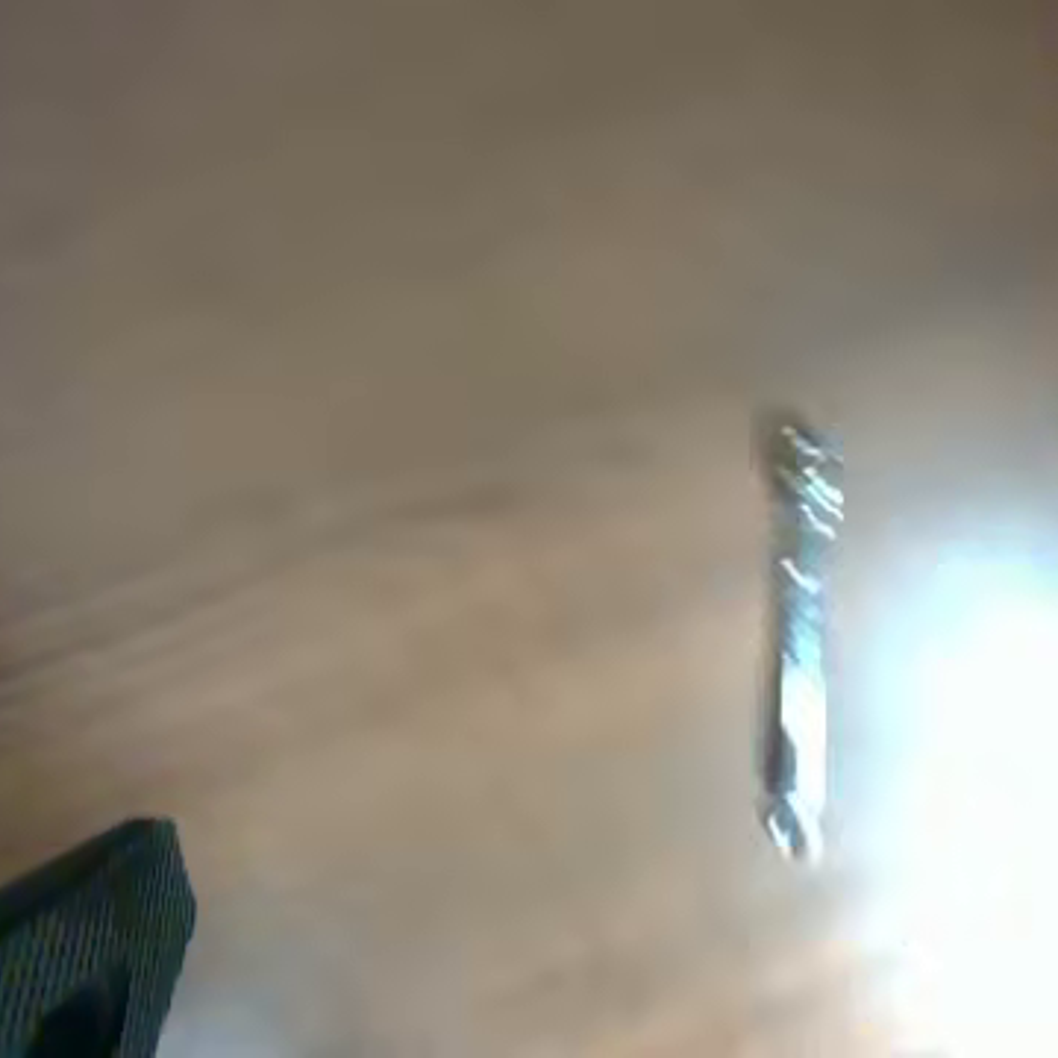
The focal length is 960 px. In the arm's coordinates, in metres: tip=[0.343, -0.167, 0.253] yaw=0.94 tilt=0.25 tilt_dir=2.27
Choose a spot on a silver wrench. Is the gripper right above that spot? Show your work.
Silver wrench: pixel (794, 630)
Where the gripper would land: (607, 486)
Error right in the picture ≈ 0.072 m
Error up in the picture ≈ -0.056 m
Picture right, in the arm's axes = (cos(yaw), sin(yaw)) = (cos(0.94), sin(0.94)) = (0.590, 0.808)
Picture up, in the arm's axes = (-sin(yaw), cos(yaw)) = (-0.808, 0.590)
Move = error right * picture right + error up * picture up = 0.072 * (0.590, 0.808) + (-0.056) * (-0.808, 0.590) = (0.088, 0.025) m
New position = tip + move = (0.343, -0.167) + (0.088, 0.025) = (0.431, -0.142) m
Length of the move = sqrt(0.088^2 + 0.025^2) = 0.091 m
Lined up (within 0.02 m)? 0.091 >= 0.02, so no
